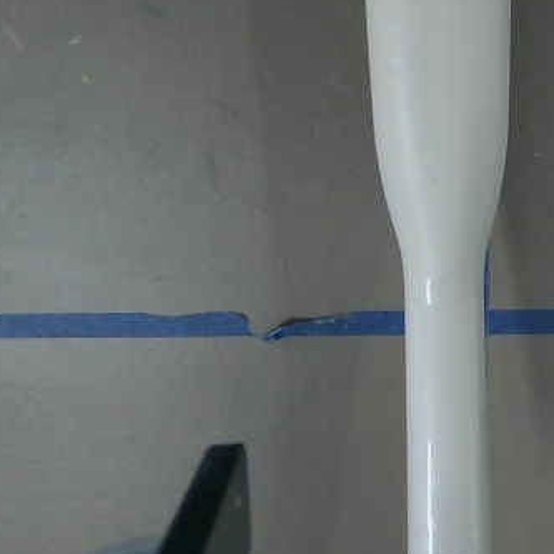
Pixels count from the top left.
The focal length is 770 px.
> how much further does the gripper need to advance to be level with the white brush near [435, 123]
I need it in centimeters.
~5.5 cm
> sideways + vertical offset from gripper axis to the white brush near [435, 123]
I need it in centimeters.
0.3 cm to the right, 7.1 cm up
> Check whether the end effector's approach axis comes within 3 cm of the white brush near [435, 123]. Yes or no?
No
